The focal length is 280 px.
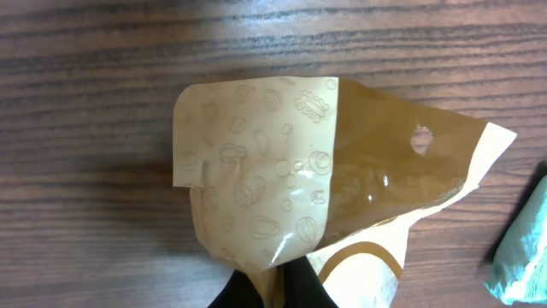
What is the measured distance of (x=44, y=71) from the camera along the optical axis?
0.118m

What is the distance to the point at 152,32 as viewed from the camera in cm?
12.1

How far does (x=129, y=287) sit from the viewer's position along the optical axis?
0.177m

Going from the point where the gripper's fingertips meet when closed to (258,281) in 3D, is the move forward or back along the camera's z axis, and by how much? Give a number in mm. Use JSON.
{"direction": "back", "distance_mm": 28}

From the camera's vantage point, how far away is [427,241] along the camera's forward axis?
0.730ft

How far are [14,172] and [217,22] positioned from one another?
0.397 feet

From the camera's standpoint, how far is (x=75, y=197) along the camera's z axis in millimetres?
144

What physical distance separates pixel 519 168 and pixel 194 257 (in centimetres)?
24.6

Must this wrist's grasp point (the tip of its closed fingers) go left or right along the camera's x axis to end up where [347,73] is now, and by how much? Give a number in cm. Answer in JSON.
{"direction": "right", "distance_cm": 4.0}

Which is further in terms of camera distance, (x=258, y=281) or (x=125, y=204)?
(x=125, y=204)

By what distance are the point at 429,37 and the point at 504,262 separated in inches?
8.08

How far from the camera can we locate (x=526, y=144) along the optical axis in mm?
200

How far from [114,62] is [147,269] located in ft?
0.410

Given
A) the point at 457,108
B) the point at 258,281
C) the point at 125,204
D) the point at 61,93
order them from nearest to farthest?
the point at 258,281 → the point at 61,93 → the point at 125,204 → the point at 457,108

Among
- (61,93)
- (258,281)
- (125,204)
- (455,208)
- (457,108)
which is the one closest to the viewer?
(258,281)

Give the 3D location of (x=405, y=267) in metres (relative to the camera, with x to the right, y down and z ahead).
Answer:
(0.110, 0.094, 0.230)

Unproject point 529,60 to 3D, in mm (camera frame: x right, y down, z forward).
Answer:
(158, -58, 170)

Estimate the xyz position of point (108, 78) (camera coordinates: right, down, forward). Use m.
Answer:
(-0.075, -0.035, 0.125)

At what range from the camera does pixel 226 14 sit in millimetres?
125

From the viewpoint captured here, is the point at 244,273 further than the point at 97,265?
No

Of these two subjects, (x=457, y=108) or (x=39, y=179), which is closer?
(x=39, y=179)

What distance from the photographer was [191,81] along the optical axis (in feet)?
0.437

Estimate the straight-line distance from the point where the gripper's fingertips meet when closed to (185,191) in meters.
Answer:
0.080

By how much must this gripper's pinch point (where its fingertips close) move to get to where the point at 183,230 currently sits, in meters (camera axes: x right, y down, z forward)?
(-0.054, 0.012, 0.072)

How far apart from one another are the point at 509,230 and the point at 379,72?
194mm

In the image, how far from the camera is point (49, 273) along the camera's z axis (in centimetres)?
16.0

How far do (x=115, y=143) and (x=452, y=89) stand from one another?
192 mm
